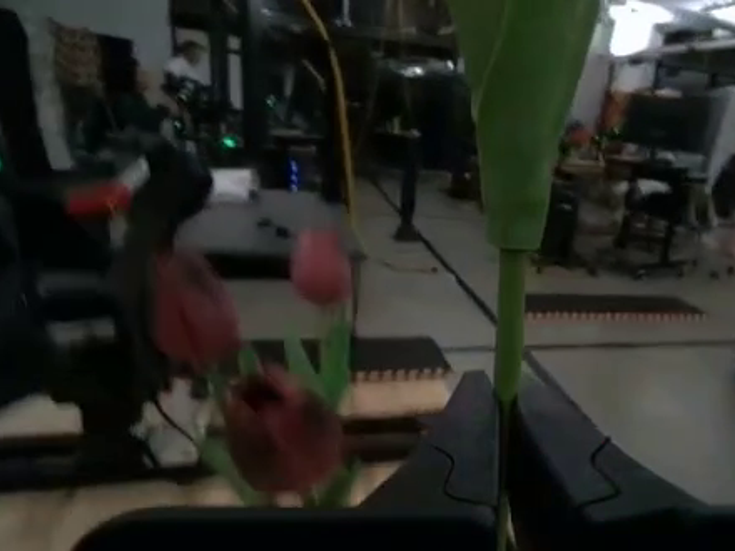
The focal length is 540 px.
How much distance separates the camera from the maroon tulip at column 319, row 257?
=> The depth is 300 millimeters.
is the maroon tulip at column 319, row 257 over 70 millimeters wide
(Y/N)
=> N.
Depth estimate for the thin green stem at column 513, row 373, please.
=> The camera is 95 millimeters from the thin green stem at column 513, row 373.
